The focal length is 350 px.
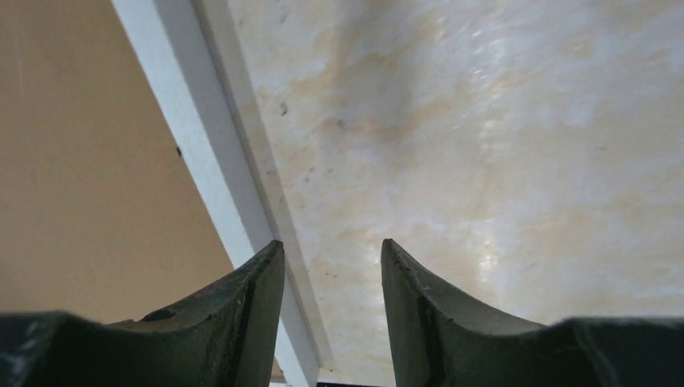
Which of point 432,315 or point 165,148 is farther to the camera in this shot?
point 165,148

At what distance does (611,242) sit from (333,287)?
167 mm

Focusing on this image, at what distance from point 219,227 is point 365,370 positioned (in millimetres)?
187

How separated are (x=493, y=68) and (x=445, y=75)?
2.0cm

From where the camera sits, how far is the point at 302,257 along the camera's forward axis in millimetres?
232

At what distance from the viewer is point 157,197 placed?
0.675ft

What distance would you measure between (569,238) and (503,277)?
0.144ft

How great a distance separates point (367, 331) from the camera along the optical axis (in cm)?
26.5

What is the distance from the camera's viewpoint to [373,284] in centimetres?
23.5

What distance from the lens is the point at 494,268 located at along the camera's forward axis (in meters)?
0.210

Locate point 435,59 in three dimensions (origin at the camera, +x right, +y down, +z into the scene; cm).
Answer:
(4.0, -5.8, 15.1)

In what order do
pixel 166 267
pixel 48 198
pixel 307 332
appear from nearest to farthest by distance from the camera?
pixel 48 198
pixel 166 267
pixel 307 332

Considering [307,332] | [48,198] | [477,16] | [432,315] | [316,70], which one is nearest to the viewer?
[432,315]

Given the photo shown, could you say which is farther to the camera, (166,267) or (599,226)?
(166,267)

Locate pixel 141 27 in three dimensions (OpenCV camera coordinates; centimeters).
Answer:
(-8.1, -6.8, 14.1)

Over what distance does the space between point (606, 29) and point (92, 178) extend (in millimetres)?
260

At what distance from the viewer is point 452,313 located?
2.89 inches

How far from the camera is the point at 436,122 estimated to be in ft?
0.545

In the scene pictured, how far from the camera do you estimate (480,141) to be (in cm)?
16.8

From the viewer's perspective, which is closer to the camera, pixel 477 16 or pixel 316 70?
pixel 477 16

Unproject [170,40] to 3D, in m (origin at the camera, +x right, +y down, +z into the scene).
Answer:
(-0.071, -0.063, 0.144)

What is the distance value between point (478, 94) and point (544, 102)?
28 millimetres

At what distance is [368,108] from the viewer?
0.168 metres
